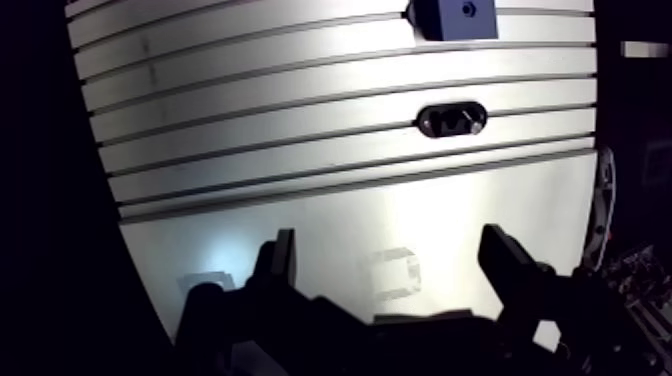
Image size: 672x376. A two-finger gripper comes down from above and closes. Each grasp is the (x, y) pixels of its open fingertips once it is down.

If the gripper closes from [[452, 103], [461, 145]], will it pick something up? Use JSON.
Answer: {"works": true}

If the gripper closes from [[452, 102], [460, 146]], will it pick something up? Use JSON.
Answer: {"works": true}

